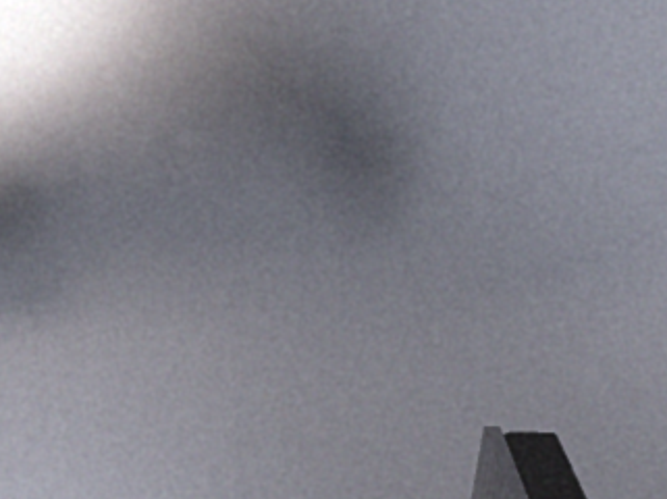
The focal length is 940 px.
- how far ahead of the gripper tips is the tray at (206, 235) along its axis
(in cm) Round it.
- Looks like 4 cm.
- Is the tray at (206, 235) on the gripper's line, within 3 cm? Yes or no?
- Yes
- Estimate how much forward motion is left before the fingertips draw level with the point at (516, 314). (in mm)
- About 48 mm, forward only.
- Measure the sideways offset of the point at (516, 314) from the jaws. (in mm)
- 57 mm to the right, approximately.
